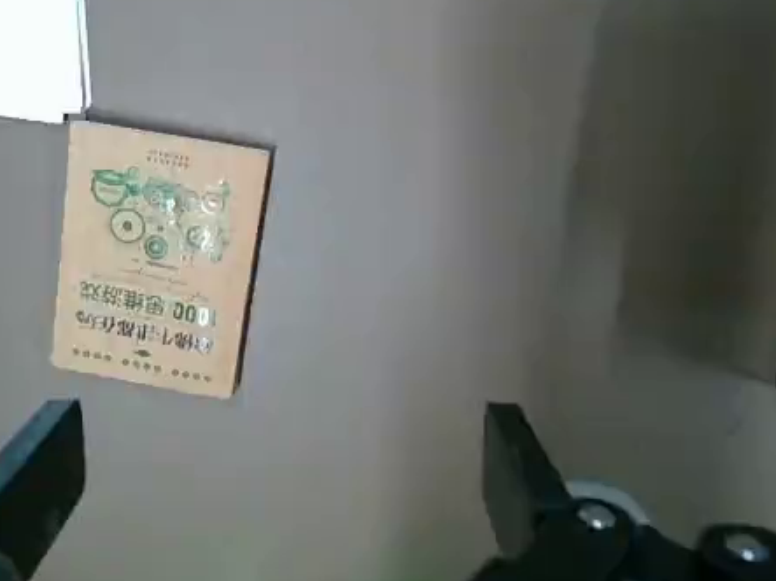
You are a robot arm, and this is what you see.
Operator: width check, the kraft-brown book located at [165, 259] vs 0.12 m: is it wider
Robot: Yes.
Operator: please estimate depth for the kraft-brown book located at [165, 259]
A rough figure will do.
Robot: 0.59 m.
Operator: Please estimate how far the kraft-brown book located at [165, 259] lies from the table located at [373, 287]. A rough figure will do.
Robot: 0.18 m.
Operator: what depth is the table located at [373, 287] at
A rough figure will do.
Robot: 0.60 m.
